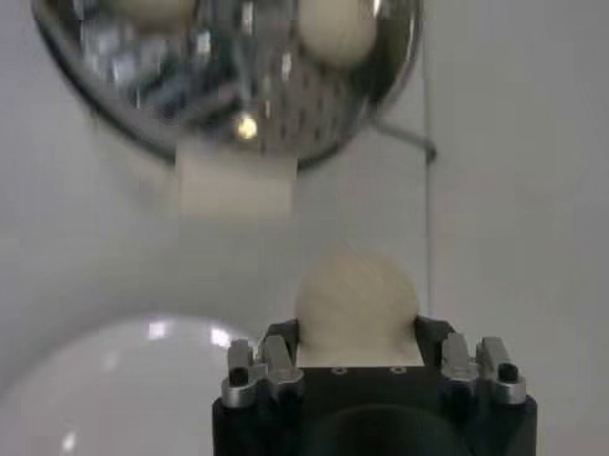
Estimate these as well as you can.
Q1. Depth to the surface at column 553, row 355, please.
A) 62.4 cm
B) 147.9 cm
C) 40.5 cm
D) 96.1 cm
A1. A) 62.4 cm

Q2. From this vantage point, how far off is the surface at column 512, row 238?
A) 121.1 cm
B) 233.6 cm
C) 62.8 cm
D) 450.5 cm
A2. C) 62.8 cm

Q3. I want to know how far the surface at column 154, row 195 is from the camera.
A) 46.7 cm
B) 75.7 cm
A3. A) 46.7 cm

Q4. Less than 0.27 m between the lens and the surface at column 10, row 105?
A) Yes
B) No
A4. B) No

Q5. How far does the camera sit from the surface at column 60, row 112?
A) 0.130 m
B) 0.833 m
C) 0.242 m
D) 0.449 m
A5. D) 0.449 m

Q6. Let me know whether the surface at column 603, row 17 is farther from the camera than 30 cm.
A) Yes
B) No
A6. A) Yes

